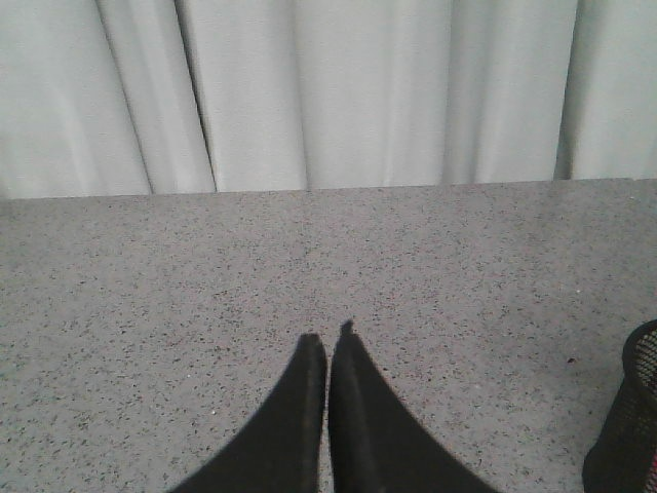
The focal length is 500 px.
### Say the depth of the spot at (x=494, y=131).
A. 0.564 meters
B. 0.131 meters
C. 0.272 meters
A.

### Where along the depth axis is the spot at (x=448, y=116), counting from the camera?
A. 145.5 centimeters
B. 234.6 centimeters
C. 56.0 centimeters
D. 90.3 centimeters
C.

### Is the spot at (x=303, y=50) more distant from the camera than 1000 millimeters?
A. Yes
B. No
B.

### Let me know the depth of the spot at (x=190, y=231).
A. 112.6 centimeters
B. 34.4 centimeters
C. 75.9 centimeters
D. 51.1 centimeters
D.

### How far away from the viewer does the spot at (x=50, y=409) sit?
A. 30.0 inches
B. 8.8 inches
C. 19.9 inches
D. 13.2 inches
D.

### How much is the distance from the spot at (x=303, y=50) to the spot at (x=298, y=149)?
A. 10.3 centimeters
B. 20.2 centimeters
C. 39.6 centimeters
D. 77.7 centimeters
A.

